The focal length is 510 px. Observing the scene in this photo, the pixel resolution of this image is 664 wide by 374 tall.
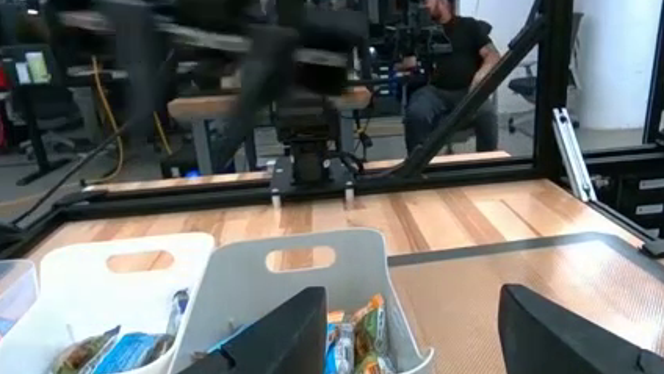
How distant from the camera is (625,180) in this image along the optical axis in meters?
0.773

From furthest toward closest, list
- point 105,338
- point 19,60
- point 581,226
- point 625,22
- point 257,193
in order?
1. point 19,60
2. point 625,22
3. point 257,193
4. point 581,226
5. point 105,338

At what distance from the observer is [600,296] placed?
436 millimetres

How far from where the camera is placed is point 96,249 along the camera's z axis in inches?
17.31

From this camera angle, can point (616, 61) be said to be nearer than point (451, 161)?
No

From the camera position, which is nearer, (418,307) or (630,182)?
(418,307)

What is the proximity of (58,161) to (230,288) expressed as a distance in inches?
156.16

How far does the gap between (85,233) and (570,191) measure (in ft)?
2.227

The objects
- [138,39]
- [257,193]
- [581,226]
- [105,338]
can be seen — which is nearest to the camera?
[138,39]

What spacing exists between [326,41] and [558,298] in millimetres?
306

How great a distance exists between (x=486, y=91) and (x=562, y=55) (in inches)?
4.58

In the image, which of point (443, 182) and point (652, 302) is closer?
point (652, 302)

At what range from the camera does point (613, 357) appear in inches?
2.64

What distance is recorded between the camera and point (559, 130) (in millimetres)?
730

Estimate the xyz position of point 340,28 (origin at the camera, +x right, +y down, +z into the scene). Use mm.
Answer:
(6, -95, 314)

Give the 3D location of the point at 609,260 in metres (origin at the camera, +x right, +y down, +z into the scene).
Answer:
(0.289, 0.076, 0.501)

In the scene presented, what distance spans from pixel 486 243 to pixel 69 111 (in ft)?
12.580

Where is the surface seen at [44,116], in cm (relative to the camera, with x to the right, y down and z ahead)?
(-200.2, -48.6, 373.4)

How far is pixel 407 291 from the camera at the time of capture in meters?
0.479

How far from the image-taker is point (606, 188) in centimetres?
77.6

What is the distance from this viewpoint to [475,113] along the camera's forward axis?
2.467 feet

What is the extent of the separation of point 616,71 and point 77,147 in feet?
12.392

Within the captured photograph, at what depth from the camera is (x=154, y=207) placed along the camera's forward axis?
766 mm
